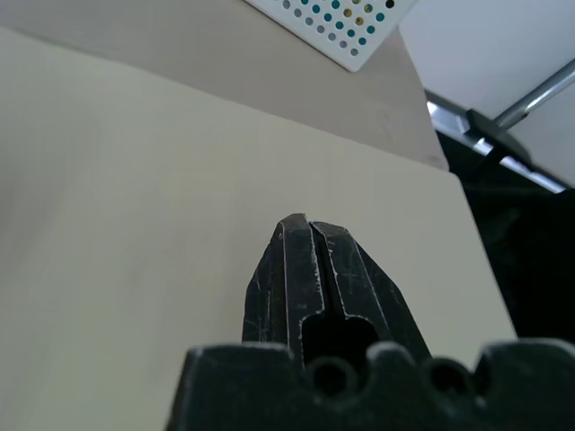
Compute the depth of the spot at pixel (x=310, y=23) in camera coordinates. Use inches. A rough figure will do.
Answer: 11 in
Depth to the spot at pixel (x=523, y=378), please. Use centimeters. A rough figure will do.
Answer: 5 cm
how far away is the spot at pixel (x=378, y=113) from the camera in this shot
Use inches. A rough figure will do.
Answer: 11 in
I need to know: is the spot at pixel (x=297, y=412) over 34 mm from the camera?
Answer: yep
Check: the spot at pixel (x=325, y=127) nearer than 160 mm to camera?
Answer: nope
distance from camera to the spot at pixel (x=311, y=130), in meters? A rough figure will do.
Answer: 0.23 m
